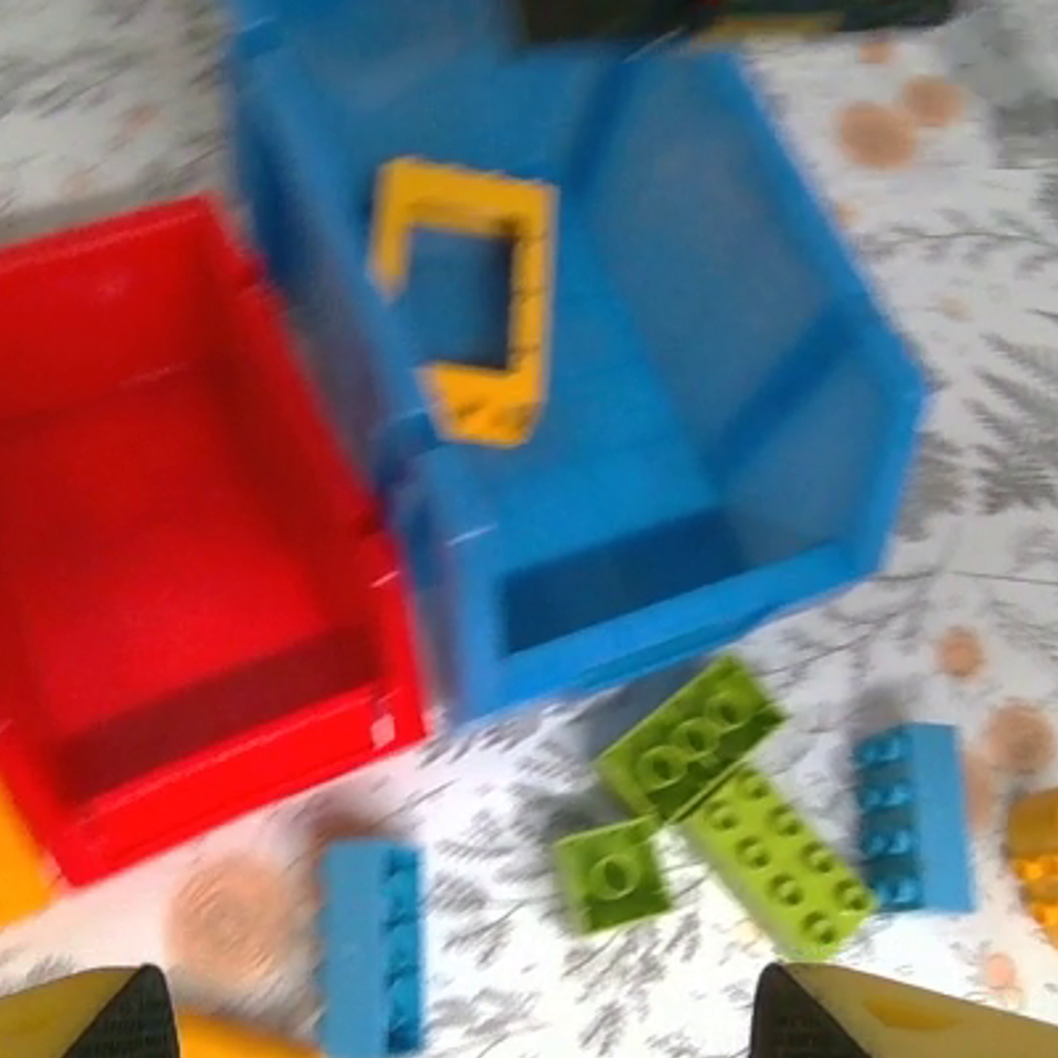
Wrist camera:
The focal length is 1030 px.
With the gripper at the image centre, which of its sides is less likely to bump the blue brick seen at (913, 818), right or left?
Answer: left
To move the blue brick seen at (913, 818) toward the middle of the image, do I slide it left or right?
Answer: left
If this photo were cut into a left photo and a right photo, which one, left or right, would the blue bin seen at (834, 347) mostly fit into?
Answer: right
